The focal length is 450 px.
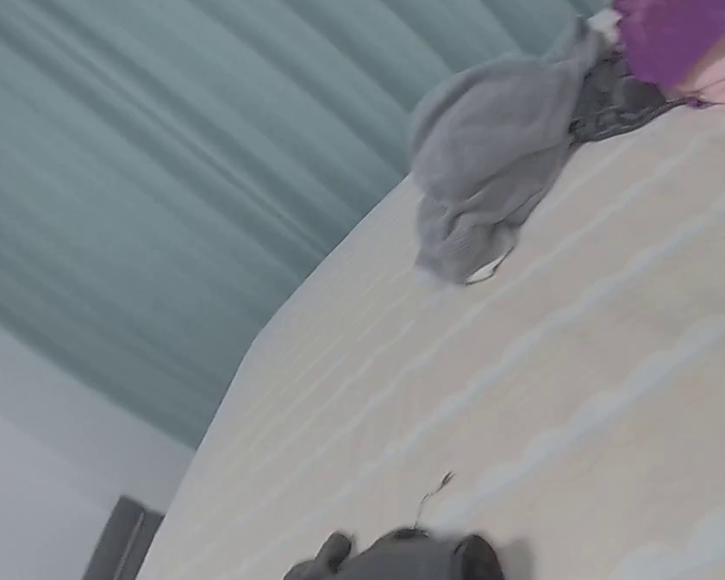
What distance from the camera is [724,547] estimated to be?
0.085 metres

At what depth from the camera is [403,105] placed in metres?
1.504

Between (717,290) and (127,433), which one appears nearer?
(717,290)

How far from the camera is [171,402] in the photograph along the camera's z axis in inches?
96.73

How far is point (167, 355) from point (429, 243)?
2.185 m

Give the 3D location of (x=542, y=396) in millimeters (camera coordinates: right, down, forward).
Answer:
(87, 49, 202)

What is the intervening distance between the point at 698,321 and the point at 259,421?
0.656 m

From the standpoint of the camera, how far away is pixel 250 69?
1541 mm

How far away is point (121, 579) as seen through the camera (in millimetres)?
1910

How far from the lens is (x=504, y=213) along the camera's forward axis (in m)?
0.379

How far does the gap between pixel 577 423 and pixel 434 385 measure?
137mm

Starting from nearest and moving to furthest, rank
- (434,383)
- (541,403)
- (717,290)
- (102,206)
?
(717,290), (541,403), (434,383), (102,206)

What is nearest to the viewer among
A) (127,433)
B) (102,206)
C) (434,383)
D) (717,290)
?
(717,290)

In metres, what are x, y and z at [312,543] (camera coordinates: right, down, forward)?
(-0.044, 0.179, 0.294)

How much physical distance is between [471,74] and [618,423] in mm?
368

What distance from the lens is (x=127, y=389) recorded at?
2.458 meters

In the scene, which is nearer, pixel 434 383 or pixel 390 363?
pixel 434 383

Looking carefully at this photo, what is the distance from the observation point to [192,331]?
215.9 cm

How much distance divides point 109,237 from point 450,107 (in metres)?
1.931

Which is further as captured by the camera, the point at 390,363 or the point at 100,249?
the point at 100,249

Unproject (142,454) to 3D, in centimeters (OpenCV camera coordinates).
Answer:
(-132.1, 86.4, 244.3)

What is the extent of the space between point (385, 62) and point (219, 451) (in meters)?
1.240

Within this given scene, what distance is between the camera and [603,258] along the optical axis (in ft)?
0.793
